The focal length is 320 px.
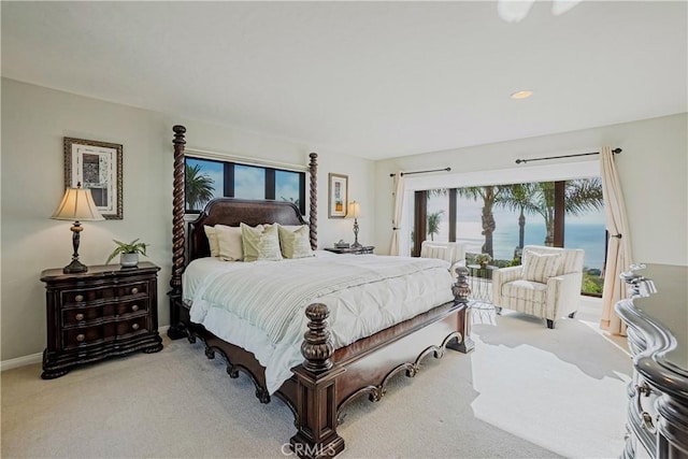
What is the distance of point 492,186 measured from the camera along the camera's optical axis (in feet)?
18.3

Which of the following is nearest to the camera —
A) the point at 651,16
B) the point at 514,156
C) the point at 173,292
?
the point at 651,16

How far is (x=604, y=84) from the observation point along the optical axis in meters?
2.78

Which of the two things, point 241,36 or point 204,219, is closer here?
point 241,36

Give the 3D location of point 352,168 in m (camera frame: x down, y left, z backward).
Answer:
(-1.15, -0.15, -5.96)

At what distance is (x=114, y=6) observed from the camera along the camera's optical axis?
181cm

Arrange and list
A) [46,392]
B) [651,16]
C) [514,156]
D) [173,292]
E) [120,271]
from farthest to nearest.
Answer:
[514,156]
[173,292]
[120,271]
[46,392]
[651,16]

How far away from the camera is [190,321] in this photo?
324 cm

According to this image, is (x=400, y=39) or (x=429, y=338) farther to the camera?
(x=429, y=338)

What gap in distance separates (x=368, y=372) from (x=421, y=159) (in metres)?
4.42

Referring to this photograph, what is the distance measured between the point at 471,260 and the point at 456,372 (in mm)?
3427

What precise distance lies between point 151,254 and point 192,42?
2.37 metres

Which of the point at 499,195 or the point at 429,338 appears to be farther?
the point at 499,195

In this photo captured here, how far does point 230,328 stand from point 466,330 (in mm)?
2255

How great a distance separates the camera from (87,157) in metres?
3.12

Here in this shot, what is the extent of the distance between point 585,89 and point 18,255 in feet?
17.4

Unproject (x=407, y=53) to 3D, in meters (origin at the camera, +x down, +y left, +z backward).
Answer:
(-1.28, -0.46, -2.30)

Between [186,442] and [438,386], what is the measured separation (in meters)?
1.80

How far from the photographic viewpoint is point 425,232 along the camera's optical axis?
6.36 meters

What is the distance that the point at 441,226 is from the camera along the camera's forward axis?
6176mm

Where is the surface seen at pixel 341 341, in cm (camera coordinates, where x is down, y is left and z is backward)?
(70, 2, -199)

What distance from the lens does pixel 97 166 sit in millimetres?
3176

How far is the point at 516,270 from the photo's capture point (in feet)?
14.9
